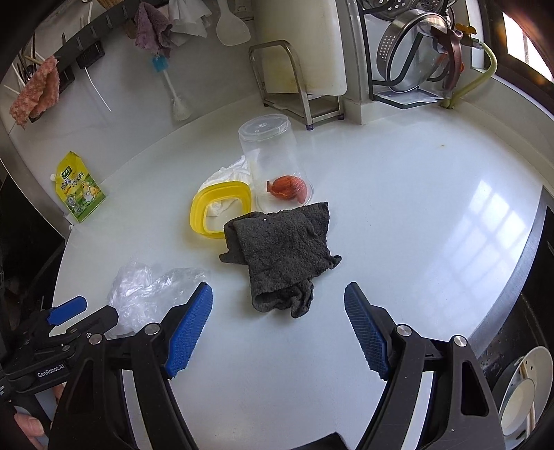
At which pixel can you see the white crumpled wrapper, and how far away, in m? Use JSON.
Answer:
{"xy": [225, 177], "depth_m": 0.265}

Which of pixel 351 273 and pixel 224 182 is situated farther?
pixel 224 182

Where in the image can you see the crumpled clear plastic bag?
(152, 287)

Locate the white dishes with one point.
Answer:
(526, 391)

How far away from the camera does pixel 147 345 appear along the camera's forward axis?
0.201 ft

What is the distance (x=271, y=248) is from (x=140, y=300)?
0.150 meters

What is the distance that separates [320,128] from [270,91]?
185 millimetres

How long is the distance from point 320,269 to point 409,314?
0.085 metres

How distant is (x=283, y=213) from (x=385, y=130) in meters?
0.260

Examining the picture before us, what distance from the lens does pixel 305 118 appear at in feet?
1.054

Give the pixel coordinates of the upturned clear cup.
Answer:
(274, 156)

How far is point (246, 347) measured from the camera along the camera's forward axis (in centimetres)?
15.5

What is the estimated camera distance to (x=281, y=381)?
13.3 centimetres

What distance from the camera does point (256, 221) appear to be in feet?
0.594

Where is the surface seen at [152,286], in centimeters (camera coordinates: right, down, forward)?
(-14.4, 5.8, 20.8)

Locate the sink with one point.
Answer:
[533, 312]

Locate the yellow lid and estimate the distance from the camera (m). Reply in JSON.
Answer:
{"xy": [222, 208], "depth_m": 0.257}

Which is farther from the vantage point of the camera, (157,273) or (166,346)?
(157,273)

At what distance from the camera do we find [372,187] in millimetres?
225

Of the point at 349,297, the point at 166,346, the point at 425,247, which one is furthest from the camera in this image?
the point at 425,247

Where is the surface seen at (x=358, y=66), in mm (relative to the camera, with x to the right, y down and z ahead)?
(130, -277, 246)

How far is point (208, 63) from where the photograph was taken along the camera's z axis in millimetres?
347

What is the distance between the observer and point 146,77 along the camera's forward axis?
30.5 centimetres
